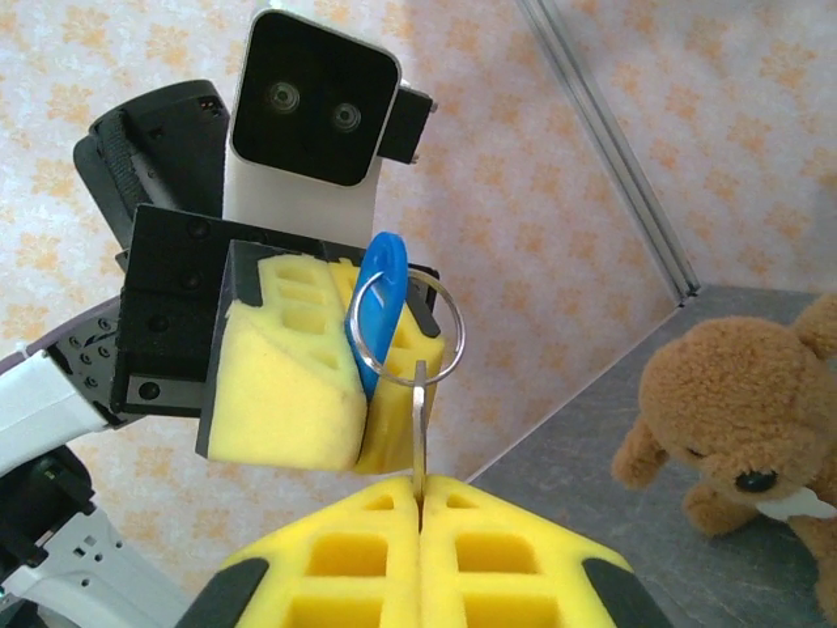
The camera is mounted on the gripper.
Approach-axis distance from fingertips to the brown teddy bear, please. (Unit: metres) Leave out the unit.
0.191
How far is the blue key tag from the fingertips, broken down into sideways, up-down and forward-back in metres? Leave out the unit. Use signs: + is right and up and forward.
-0.008, +0.038, +0.026
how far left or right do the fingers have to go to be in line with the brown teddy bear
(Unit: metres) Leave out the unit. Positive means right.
+0.194
